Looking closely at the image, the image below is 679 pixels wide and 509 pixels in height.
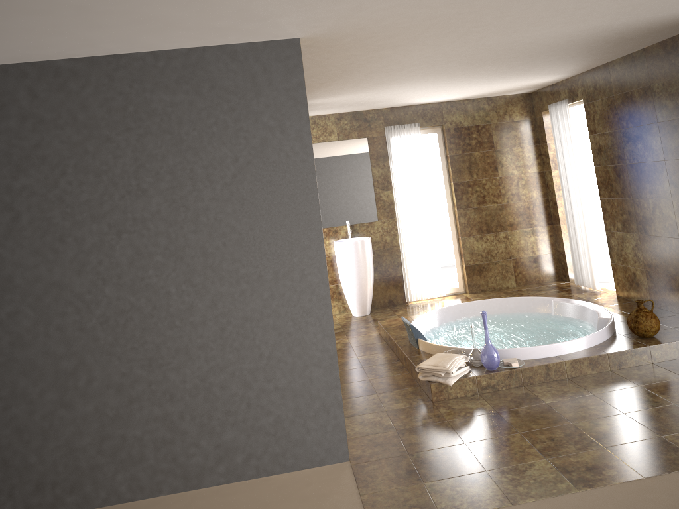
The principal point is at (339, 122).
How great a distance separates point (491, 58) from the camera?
5005 mm

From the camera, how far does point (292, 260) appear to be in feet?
11.1

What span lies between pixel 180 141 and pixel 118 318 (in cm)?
105

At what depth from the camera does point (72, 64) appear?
11.1 feet

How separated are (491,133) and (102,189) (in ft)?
18.0

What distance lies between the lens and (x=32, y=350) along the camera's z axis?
3162 millimetres

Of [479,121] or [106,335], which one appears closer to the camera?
[106,335]

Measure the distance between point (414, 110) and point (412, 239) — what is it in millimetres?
1671

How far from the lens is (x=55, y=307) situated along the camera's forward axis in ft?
10.5

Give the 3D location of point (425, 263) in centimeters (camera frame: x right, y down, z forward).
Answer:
(109, 178, 725)

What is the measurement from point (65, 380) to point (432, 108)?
5429mm

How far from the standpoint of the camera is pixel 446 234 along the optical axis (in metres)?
9.99

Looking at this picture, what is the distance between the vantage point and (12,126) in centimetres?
330

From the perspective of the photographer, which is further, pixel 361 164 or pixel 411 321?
pixel 361 164

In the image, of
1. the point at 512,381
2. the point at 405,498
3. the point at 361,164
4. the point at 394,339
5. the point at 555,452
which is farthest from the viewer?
the point at 361,164

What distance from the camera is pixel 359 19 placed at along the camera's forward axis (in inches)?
131

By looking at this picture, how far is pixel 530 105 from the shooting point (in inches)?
304

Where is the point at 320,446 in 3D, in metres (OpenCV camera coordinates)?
(-0.11, 1.85, 3.27)

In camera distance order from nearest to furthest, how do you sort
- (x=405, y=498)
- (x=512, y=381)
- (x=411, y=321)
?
(x=405, y=498)
(x=512, y=381)
(x=411, y=321)

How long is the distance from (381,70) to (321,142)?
8.46 ft

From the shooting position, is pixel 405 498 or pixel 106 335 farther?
pixel 106 335

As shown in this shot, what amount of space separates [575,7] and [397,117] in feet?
13.0

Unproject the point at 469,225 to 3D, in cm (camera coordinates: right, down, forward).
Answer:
(169, 134, 743)
